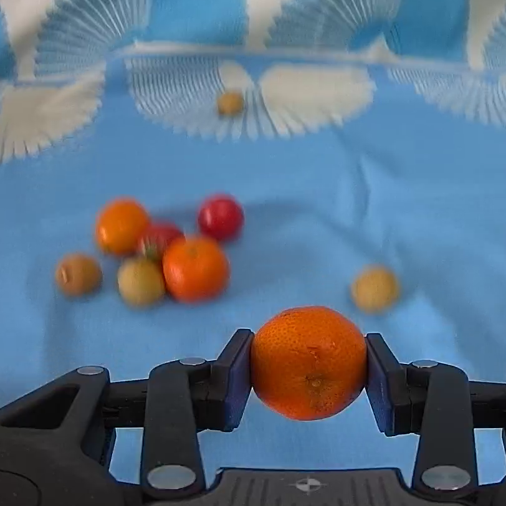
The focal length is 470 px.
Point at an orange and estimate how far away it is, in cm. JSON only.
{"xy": [309, 353], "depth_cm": 11.9}
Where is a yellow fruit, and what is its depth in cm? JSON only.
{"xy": [375, 288], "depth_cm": 24.7}
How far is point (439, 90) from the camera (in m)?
0.496
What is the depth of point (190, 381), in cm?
9.4
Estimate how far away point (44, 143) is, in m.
0.393
